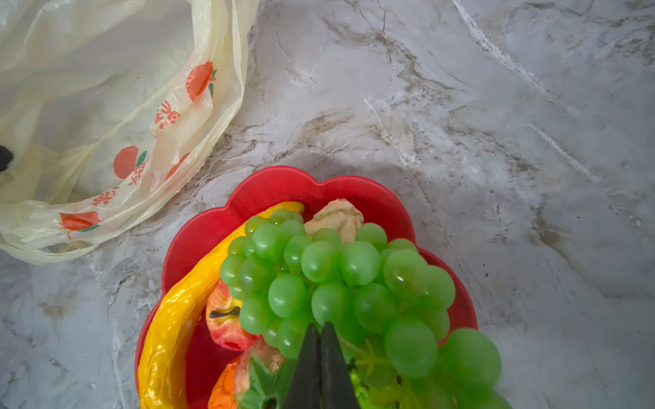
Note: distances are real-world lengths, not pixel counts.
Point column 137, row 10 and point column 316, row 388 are 36.8 centimeters apart.
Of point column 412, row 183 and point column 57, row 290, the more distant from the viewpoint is point column 57, row 290.
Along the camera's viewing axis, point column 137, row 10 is 24.9 centimeters out.
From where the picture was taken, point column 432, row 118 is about 24.9 centimeters away.
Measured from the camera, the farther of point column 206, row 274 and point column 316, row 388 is point column 206, row 274.
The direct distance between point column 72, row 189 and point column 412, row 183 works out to 43.1 centimeters.
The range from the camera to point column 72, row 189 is 30.7 centimeters.
